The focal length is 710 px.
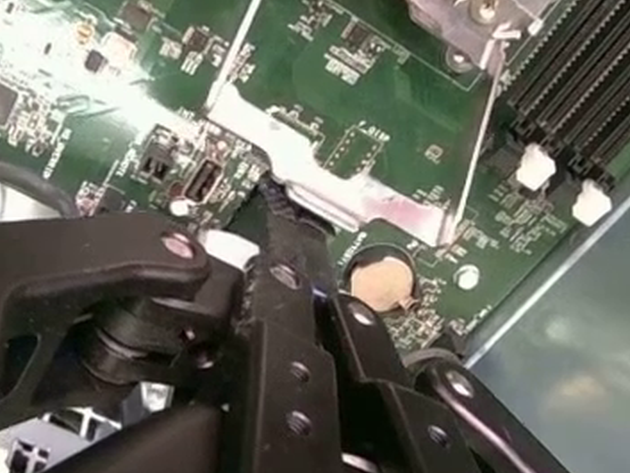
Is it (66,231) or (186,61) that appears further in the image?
(186,61)

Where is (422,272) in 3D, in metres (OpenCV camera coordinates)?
(0.032, 0.011, 0.223)

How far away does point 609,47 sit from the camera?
192 mm

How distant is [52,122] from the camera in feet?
0.615

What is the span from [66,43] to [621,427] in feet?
0.693

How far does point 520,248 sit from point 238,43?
0.105 meters

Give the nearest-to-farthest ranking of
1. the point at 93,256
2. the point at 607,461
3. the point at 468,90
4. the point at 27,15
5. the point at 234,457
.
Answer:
the point at 234,457 → the point at 93,256 → the point at 27,15 → the point at 468,90 → the point at 607,461

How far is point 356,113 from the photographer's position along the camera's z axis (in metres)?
0.196

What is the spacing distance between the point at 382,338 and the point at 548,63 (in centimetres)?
10.2

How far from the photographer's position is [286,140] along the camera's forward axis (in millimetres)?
193

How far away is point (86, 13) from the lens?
0.175 meters

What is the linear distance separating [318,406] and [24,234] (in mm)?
45

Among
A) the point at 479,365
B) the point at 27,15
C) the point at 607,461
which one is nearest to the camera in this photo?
the point at 27,15

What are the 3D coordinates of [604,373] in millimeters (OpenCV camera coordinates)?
(89, 43, 227)

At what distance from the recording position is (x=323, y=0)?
180 millimetres

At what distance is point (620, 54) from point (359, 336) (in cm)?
11.9

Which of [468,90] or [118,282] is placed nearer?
[118,282]

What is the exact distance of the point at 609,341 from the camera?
21.8 centimetres

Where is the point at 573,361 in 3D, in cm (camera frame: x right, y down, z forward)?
(7.8, 3.8, 22.1)

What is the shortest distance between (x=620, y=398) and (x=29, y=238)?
204 millimetres

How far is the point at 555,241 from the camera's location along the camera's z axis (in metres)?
0.223

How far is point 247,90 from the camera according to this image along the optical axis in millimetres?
189

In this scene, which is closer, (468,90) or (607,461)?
(468,90)
